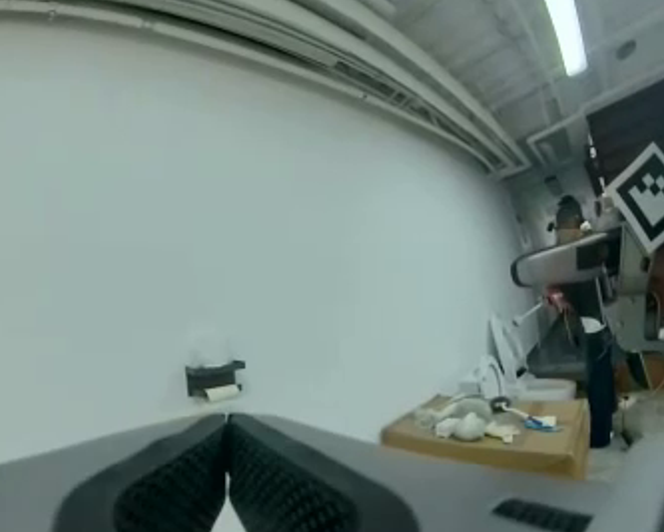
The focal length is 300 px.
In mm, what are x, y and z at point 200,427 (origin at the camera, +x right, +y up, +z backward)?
(-41, -56, -87)

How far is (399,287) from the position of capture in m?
1.648

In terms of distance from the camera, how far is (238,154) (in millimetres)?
1104

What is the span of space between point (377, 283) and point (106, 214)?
3.988ft

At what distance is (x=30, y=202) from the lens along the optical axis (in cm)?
54.8

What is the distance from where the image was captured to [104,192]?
28.08 inches

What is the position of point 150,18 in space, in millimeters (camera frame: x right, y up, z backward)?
(-639, 1032, -861)

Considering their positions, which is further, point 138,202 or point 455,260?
point 455,260

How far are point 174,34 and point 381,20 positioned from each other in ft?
3.339

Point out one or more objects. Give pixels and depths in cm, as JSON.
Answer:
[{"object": "holder", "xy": [214, 381], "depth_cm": 78.3}]

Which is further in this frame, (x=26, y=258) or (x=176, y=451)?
(x=26, y=258)

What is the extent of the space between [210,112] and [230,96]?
159mm

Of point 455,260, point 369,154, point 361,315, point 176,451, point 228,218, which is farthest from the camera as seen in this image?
point 455,260

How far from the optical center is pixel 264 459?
82mm

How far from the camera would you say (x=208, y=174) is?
98.9cm

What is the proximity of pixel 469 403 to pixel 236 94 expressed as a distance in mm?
1729

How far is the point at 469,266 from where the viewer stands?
2.418 m

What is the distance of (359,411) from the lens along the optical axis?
4.175 feet
